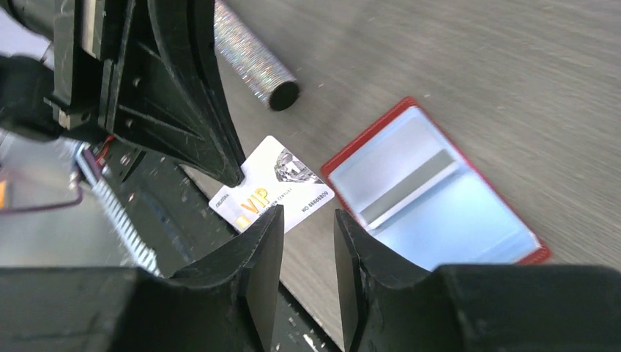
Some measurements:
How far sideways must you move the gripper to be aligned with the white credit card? Around 1.6 cm left.
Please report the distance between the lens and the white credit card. Approximately 19.5 cm.
